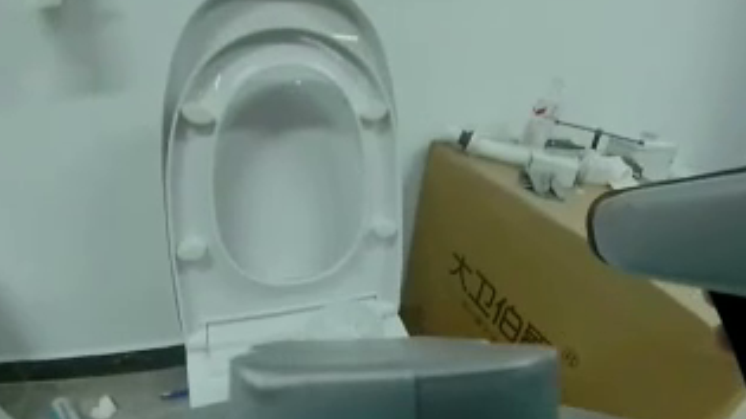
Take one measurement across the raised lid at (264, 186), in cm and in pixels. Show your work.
Actual size ≈ 35.2 cm
Endpoints: (165, 194), (399, 176)
Size in the image = √((399 - 165)² + (194 - 176)²) = 235 px
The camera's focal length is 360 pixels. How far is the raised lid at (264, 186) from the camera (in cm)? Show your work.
Distance from the camera = focal length · actual size / size in the image = 360 · 35.2 / 235 = 53.9 cm
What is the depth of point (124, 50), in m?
0.588
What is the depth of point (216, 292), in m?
0.535
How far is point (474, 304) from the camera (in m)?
0.782
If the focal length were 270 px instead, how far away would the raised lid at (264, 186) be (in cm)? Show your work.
Distance from the camera = focal length · actual size / size in the image = 270 · 35.2 / 235 = 40.4 cm
